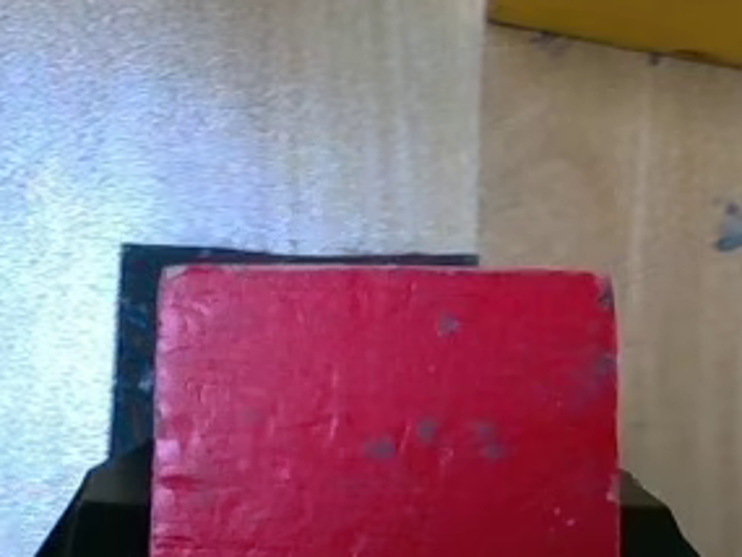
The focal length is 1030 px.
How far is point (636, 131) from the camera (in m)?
0.140
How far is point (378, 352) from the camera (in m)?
0.091
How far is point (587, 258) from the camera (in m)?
0.138
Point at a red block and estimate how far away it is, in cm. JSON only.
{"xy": [384, 493], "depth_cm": 8.9}
